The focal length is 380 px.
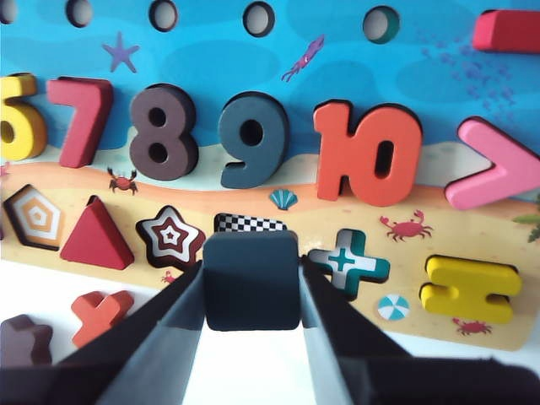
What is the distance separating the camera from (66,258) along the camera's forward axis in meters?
0.208

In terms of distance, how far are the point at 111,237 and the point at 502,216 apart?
184 mm

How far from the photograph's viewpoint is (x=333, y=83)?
6.18 inches

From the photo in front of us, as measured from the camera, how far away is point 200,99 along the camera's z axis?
0.170 metres

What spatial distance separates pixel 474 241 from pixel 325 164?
73 mm

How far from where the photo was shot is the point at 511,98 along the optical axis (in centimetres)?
14.6

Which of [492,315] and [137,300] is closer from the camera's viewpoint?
[492,315]

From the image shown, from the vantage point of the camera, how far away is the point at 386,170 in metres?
0.162

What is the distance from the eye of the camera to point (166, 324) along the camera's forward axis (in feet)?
0.264

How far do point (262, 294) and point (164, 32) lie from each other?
0.390ft

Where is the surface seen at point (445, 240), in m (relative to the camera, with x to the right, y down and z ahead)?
(0.075, 0.017, 0.169)

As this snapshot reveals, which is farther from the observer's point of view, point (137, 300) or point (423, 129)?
point (137, 300)

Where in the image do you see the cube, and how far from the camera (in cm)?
(251, 280), 11.3 cm

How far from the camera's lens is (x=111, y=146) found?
18.8 centimetres

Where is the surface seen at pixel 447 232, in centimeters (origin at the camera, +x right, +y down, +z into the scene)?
(7.5, 1.4, 16.7)

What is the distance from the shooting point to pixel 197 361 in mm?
215

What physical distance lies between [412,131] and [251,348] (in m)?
0.139
